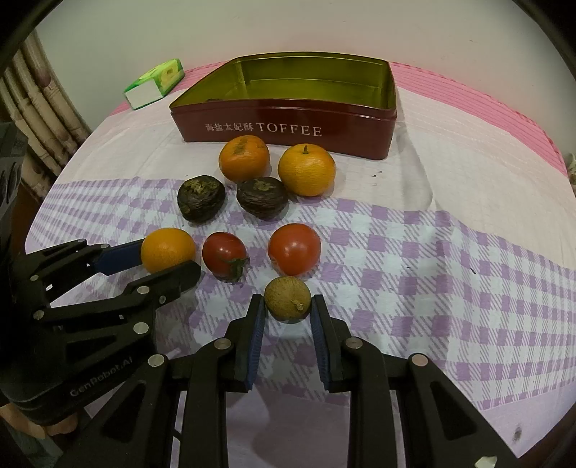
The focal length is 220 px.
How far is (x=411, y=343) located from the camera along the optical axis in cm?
10.9

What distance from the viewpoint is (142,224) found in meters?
0.18

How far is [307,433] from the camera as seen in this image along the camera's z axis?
0.313ft

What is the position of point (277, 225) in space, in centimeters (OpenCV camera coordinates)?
(-0.7, -1.4, 15.9)

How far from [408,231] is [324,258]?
67 millimetres

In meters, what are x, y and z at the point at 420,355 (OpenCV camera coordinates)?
(0.051, 0.042, 0.066)

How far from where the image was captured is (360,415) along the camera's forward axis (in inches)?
1.77

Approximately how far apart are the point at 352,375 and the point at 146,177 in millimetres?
267

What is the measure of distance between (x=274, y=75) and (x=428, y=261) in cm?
33.8

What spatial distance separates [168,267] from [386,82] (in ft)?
1.06

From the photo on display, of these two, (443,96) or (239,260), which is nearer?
(239,260)

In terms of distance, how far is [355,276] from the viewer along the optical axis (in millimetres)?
135

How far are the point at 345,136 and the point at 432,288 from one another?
13.7 centimetres

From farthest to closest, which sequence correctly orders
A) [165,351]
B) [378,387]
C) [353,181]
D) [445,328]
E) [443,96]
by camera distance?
[443,96], [353,181], [165,351], [445,328], [378,387]

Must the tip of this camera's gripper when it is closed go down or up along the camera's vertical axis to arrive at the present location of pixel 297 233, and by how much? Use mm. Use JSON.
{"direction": "up", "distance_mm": 43}

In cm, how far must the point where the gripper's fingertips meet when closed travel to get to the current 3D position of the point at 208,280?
5.9

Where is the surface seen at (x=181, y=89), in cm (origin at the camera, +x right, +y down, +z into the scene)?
(-21.6, -32.0, 34.0)

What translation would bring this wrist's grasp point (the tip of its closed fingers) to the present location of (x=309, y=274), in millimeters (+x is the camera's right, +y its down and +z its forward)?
(13, -17, 11)

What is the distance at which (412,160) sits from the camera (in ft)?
0.56

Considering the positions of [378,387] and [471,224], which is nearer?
[378,387]

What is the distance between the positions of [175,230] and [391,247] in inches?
5.82

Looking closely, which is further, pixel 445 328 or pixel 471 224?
pixel 471 224

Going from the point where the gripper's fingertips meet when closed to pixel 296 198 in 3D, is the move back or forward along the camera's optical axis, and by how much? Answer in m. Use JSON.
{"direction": "forward", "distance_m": 0.038}

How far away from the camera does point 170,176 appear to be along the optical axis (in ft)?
0.67

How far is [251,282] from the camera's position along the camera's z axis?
14.3 centimetres

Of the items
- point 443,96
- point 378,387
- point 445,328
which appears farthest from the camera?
point 443,96

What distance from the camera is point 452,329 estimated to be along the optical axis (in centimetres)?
9.6
